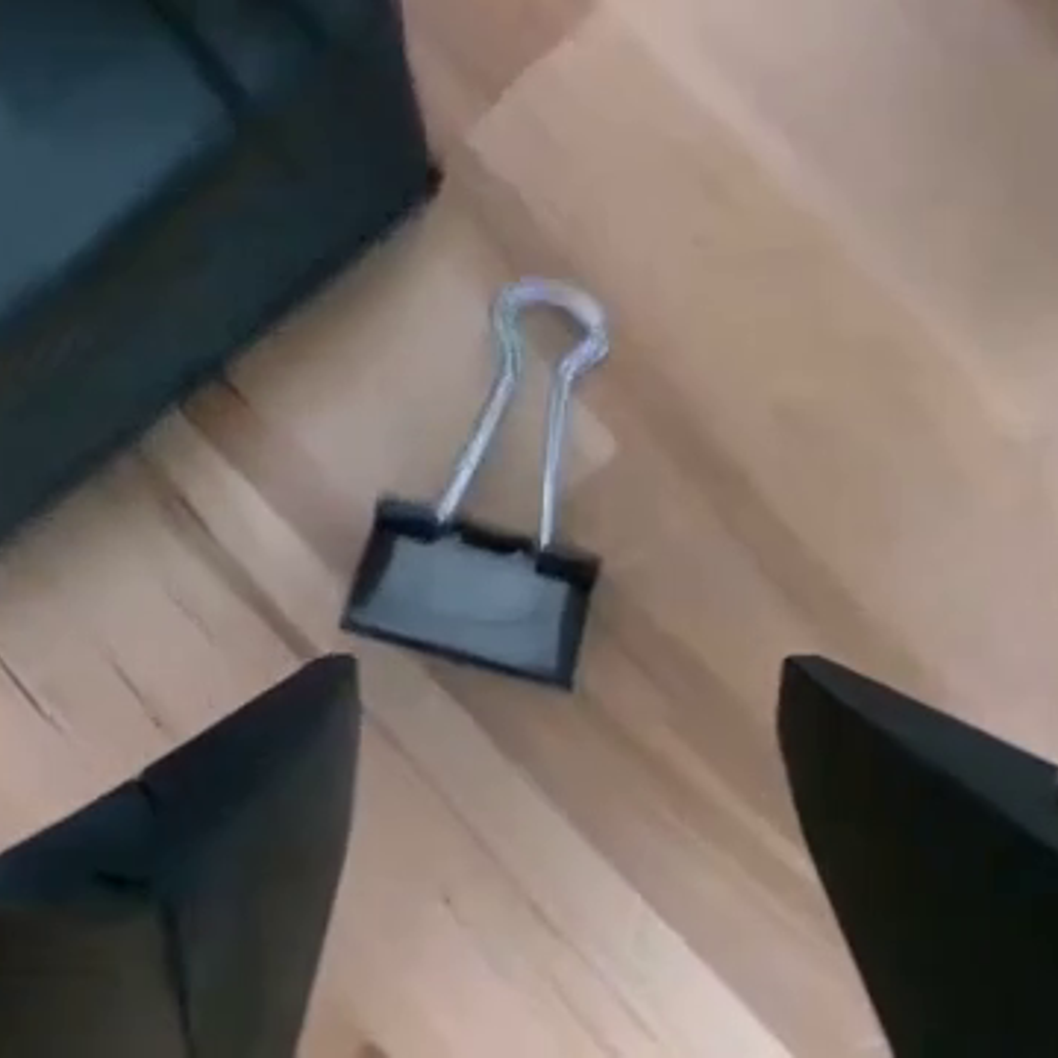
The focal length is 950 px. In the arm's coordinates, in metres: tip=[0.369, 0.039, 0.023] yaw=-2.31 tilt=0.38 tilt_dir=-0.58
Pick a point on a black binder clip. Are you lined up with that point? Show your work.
Black binder clip: pixel (480, 577)
Where the gripper would land: (577, 660)
Offset right in the image ≈ -0.014 m
Offset up in the image ≈ 0.013 m
Image right, in the arm's axes = (cos(yaw), sin(yaw)) = (cos(-2.31), sin(-2.31)) = (-0.674, -0.739)
Image up, in the arm's axes = (-sin(yaw), cos(yaw)) = (0.739, -0.674)
Move = offset right × image right + offset up × image up = -0.014 × (-0.674, -0.739) + 0.013 × (0.739, -0.674) = (0.019, 0.002) m
Goal = tip + move = (0.369, 0.039) + (0.019, 0.002) = (0.388, 0.041) m
Distance to move = √(0.019² + 0.002²) = 0.019 m
Lined up (within 0.02 m)? 0.019 < 0.02, so yes
